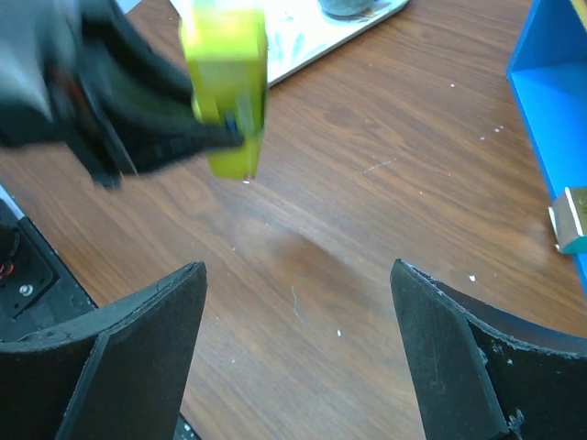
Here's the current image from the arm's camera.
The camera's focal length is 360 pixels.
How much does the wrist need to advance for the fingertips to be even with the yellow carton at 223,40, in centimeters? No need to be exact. 10
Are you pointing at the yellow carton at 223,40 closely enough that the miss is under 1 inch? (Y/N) N.
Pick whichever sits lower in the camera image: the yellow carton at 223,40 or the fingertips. The fingertips.
